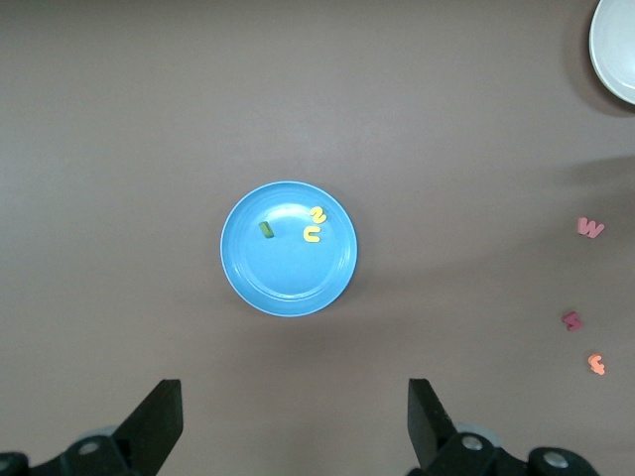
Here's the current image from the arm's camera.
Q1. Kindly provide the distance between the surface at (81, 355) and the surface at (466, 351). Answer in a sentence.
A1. The 3D distance between the surface at (81, 355) and the surface at (466, 351) comes to 60.4 cm.

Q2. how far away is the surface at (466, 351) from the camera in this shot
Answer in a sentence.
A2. From the lens, the surface at (466, 351) is about 58.9 cm away.

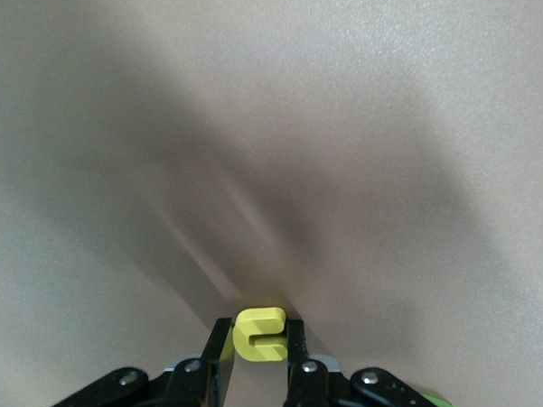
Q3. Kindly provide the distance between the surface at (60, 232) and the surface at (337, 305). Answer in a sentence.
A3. The 3D distance between the surface at (60, 232) and the surface at (337, 305) comes to 13.1 cm.

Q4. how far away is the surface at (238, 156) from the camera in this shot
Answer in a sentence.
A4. From the lens, the surface at (238, 156) is about 13.7 cm away.

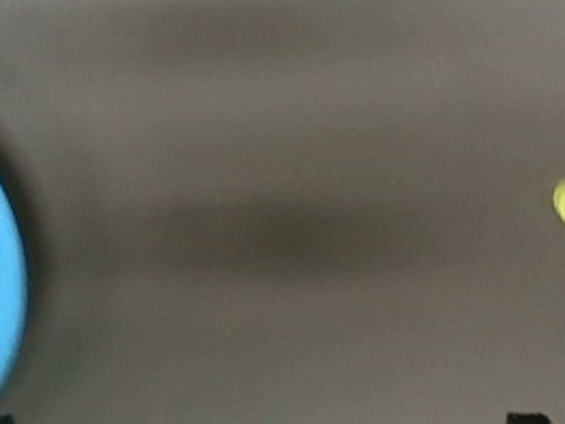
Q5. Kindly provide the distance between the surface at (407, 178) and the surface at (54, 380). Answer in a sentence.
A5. The 3D distance between the surface at (407, 178) and the surface at (54, 380) comes to 17.3 cm.

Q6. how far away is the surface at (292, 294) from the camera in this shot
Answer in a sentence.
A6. From the lens, the surface at (292, 294) is about 36.2 cm away.

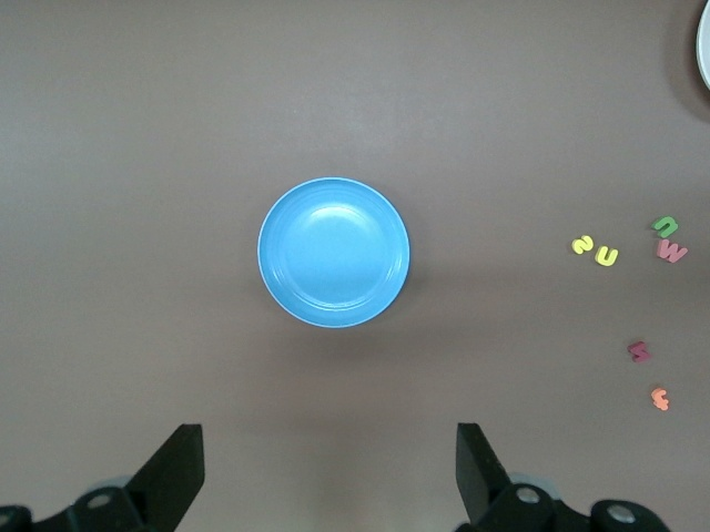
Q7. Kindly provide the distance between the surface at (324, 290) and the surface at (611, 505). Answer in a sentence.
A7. The 3D distance between the surface at (324, 290) and the surface at (611, 505) comes to 49.5 cm.

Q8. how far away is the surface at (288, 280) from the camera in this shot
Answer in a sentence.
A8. From the lens, the surface at (288, 280) is about 57.8 cm away.

